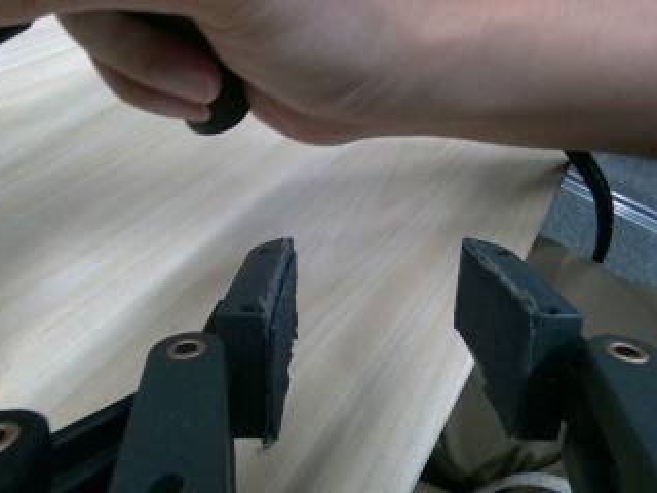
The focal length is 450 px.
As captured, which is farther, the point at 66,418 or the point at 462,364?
the point at 462,364

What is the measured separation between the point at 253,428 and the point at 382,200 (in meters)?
0.158

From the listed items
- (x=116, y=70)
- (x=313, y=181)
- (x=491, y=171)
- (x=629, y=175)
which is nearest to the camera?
(x=116, y=70)

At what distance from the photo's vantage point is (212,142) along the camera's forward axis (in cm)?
23.4

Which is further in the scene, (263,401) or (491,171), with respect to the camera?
(491,171)

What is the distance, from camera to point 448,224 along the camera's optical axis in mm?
214

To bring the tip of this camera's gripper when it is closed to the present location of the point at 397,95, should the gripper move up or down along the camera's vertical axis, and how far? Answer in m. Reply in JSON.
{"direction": "up", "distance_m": 0.050}

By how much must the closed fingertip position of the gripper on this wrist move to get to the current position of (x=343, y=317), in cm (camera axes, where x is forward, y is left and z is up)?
(6.3, 0.6, -2.0)

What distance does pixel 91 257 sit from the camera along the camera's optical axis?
0.181 metres

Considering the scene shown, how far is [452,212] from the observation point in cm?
21.9

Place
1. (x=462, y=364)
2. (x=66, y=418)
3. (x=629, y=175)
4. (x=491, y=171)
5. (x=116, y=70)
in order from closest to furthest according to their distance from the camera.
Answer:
(x=116, y=70) → (x=66, y=418) → (x=462, y=364) → (x=491, y=171) → (x=629, y=175)

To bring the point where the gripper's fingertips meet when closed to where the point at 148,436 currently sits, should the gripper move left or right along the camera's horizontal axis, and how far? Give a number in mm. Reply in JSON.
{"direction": "left", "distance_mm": 33}

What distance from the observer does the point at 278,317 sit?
7.9 cm

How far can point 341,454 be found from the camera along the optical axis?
0.470 ft

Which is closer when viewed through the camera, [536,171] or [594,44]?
[594,44]

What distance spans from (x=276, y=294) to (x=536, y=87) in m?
0.121

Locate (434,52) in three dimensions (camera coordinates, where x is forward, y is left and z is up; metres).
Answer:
(0.123, -0.029, 0.054)

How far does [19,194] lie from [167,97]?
0.381 feet

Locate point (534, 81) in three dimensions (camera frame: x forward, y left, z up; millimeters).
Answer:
(145, -68, 55)

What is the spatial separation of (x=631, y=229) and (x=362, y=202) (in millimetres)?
1258

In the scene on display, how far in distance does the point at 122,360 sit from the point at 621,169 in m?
1.562

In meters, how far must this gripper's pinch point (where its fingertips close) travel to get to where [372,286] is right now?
0.074

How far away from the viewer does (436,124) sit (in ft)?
0.469

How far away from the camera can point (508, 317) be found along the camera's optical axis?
0.258 ft

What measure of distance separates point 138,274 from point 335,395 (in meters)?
0.091

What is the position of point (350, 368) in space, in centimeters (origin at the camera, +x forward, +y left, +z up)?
(16.3, -0.8, -4.5)

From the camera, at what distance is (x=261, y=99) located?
0.137 metres
